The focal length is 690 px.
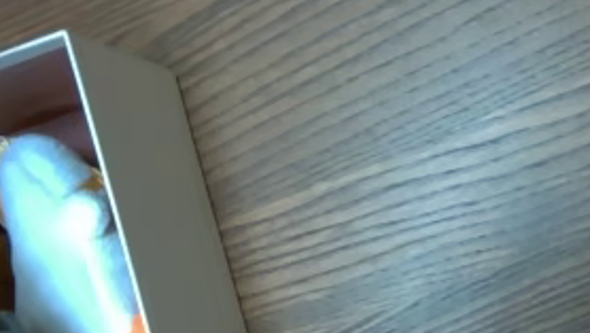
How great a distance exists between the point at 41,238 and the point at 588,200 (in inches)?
10.14

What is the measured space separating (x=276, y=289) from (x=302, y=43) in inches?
5.16

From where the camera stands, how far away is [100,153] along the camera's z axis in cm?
29.7

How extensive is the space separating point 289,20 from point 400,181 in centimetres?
10.5

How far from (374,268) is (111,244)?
0.412 feet

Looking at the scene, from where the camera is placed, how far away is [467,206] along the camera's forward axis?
0.339 m

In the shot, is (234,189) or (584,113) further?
(234,189)

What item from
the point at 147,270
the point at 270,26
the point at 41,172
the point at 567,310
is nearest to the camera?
the point at 147,270

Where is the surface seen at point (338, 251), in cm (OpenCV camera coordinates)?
(2.4, 4.4, 36.0)

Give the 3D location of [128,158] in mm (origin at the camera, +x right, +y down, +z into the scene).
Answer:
(-70, -3, 317)

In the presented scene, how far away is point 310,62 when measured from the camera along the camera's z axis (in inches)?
14.61

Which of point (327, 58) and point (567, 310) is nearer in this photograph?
point (567, 310)

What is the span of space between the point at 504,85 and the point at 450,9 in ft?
0.159

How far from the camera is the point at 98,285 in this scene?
1.062ft

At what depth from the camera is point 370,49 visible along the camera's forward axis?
36.1 cm

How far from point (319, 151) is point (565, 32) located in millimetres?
140

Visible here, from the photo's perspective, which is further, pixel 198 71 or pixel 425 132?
pixel 198 71

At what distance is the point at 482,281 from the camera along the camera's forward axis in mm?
334

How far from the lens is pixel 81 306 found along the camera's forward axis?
1.076 ft

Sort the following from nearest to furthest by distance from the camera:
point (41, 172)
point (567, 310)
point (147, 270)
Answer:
point (147, 270) → point (567, 310) → point (41, 172)

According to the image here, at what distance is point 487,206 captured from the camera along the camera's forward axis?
33.6cm

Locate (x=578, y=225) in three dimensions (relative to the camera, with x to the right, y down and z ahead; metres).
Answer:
(0.139, 0.029, 0.320)

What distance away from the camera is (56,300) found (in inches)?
13.08
